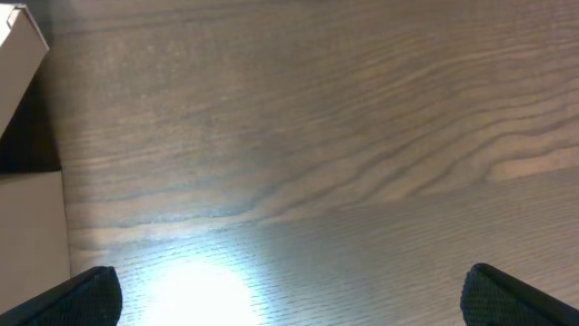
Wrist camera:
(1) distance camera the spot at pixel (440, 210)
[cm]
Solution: Close to 34.9 cm.
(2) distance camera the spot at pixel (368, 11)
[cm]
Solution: Close to 32.6 cm.
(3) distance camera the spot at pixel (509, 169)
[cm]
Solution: Close to 35.0 cm.
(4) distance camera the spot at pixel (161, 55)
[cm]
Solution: Close to 31.8 cm.
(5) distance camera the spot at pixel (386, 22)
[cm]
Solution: Close to 32.8 cm.
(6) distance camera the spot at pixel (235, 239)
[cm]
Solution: Close to 33.8 cm.
